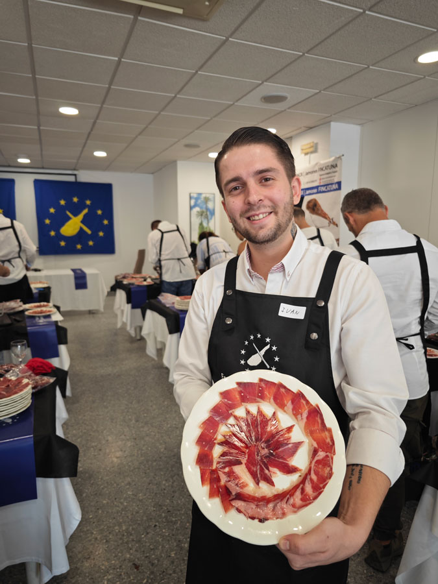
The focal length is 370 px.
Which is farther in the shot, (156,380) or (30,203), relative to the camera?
(30,203)

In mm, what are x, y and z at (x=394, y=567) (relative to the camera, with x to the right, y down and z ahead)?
(777, 1221, 1637)

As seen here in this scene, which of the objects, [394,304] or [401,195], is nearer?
[394,304]

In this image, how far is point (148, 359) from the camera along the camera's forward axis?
4.34 m

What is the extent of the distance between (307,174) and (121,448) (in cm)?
422

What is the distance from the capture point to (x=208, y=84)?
3.28m

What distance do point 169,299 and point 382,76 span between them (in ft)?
9.41

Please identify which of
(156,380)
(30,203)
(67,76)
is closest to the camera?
(67,76)

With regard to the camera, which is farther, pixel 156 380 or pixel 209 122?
pixel 209 122

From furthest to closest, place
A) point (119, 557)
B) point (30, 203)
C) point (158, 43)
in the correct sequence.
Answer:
point (30, 203)
point (158, 43)
point (119, 557)

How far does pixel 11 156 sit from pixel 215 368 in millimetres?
7305

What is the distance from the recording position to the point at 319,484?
0.68 meters

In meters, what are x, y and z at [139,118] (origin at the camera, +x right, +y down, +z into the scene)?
(-0.93, -2.03, 4.31)

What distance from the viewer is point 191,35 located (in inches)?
94.4

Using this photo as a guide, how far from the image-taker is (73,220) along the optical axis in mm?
8352

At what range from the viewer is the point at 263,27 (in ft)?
7.59

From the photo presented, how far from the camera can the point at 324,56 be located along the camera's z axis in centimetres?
274

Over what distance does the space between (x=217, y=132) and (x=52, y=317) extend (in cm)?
333

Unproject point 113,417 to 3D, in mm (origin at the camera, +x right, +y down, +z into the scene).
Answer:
(-839, 1002, 2947)

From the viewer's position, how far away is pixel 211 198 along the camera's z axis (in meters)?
7.41

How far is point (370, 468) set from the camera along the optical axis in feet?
2.27

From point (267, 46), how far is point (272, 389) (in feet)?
8.65

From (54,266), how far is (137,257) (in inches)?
73.5
